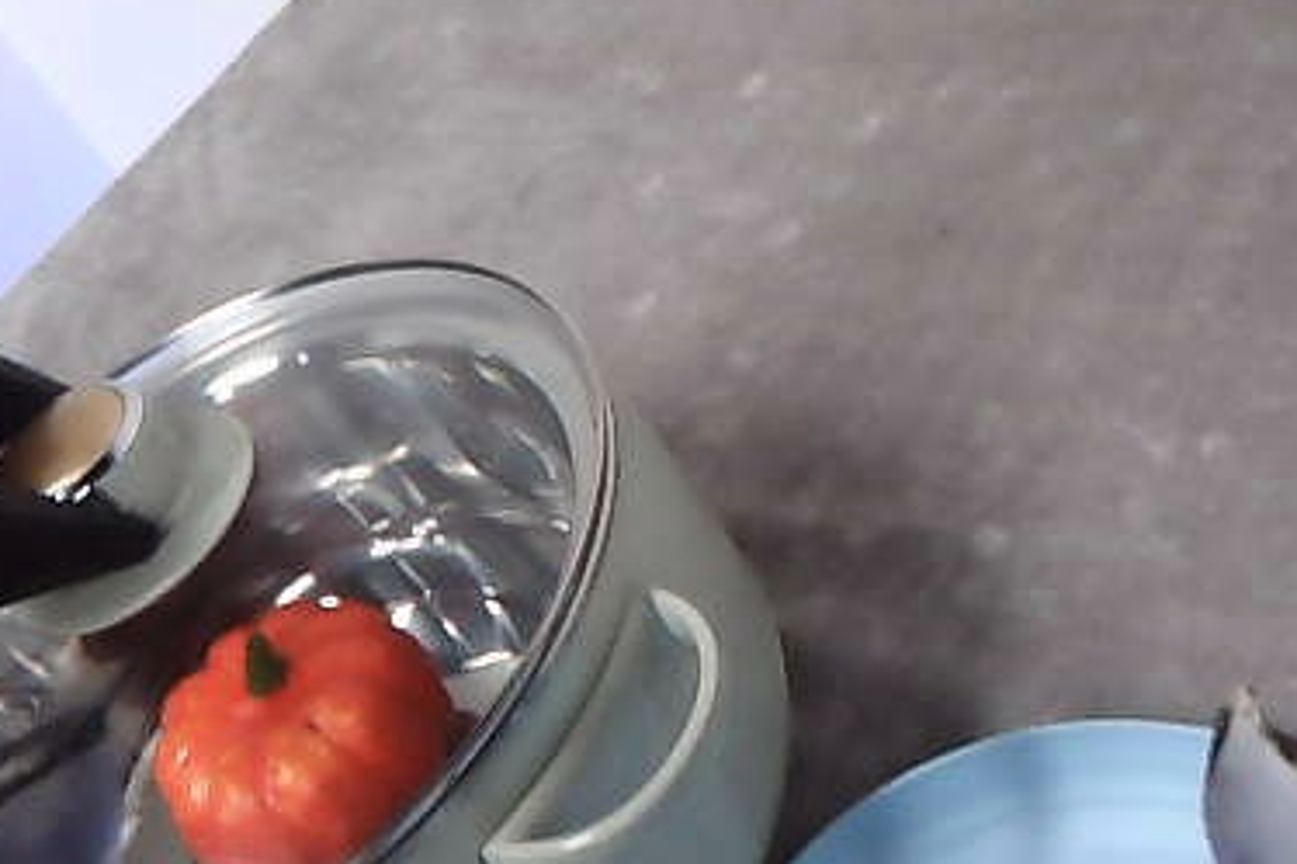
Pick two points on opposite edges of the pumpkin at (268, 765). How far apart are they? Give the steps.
Physical size ≈ 7.7 cm
Edges: (188, 846), (402, 633)
Size in the image = √((402 - 188)² + (846 - 633)²) = 302 px
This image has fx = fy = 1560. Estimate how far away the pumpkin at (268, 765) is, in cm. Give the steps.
Distance = focal length · physical size / size in the image = 1560 · 7.7 / 302 = 39.8 cm
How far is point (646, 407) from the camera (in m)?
0.599
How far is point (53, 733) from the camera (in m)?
0.117
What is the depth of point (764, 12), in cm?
76.0
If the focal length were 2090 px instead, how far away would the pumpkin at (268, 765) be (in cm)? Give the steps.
Distance = focal length · physical size / size in the image = 2090 · 7.7 / 302 = 53.3 cm
